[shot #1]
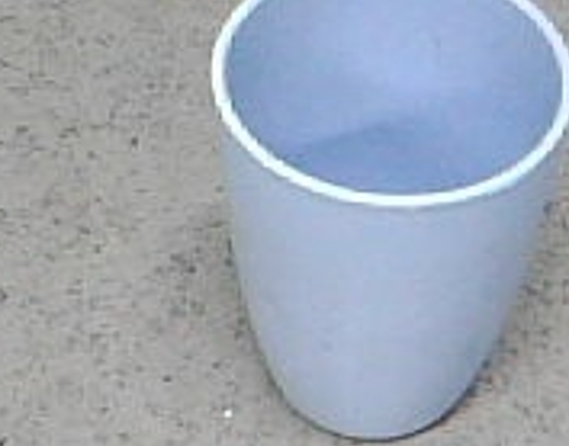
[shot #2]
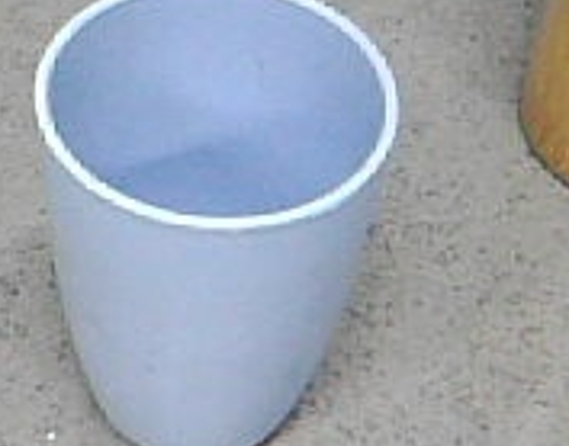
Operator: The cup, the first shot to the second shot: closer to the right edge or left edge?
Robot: left edge
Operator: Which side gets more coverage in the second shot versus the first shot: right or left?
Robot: right
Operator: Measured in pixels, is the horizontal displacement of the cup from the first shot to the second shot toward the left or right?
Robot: left
